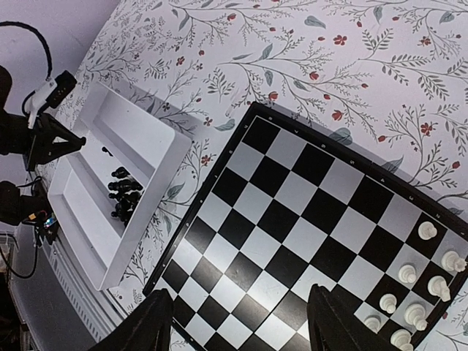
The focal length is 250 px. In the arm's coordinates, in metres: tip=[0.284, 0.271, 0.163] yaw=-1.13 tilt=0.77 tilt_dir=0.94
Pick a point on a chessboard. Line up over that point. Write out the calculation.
Chessboard: pixel (291, 212)
Going straight down, the gripper lands at: (302, 259)
Gap right in the image ≈ -0.009 m
Gap up in the image ≈ 0.045 m
Image right, in the arm's axes = (cos(yaw), sin(yaw)) = (cos(-1.13), sin(-1.13)) = (0.427, -0.904)
Image up, in the arm's axes = (-sin(yaw), cos(yaw)) = (0.904, 0.427)
Move = gap right × image right + gap up × image up = -0.009 × (0.427, -0.904) + 0.045 × (0.904, 0.427) = (0.037, 0.027) m
Goal = tip + move = (0.284, 0.271) + (0.037, 0.027) = (0.321, 0.298) m
Distance to move = √(0.037² + 0.027²) = 0.046 m
Lined up already (within 0.02 m)? 0.046 ≥ 0.02, so no
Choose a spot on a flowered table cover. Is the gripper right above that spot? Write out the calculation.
Flowered table cover: pixel (373, 71)
Going straight down, the gripper lands at: (302, 259)
Gap right in the image ≈ 0.096 m
Gap up in the image ≈ 0.186 m
Image right, in the arm's axes = (cos(yaw), sin(yaw)) = (cos(-1.13), sin(-1.13)) = (0.427, -0.904)
Image up, in the arm's axes = (-sin(yaw), cos(yaw)) = (0.904, 0.427)
Move = gap right × image right + gap up × image up = 0.096 × (0.427, -0.904) + 0.186 × (0.904, 0.427) = (0.209, -0.007) m
Goal = tip + move = (0.284, 0.271) + (0.209, -0.007) = (0.493, 0.264) m
Distance to move = √(0.209² + (-0.007)²) = 0.209 m
Lined up (within 0.02 m)? 0.209 ≥ 0.02, so no
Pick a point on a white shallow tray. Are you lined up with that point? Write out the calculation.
White shallow tray: pixel (145, 145)
Going straight down, the gripper lands at: (302, 259)
Gap right in the image ≈ -0.217 m
Gap up in the image ≈ 0.151 m
Image right, in the arm's axes = (cos(yaw), sin(yaw)) = (cos(-1.13), sin(-1.13)) = (0.427, -0.904)
Image up, in the arm's axes = (-sin(yaw), cos(yaw)) = (0.904, 0.427)
Move = gap right × image right + gap up × image up = -0.217 × (0.427, -0.904) + 0.151 × (0.904, 0.427) = (0.044, 0.261) m
Goal = tip + move = (0.284, 0.271) + (0.044, 0.261) = (0.328, 0.532) m
Distance to move = √(0.044² + 0.261²) = 0.265 m
Lined up (within 0.02 m)? 0.265 ≥ 0.02, so no
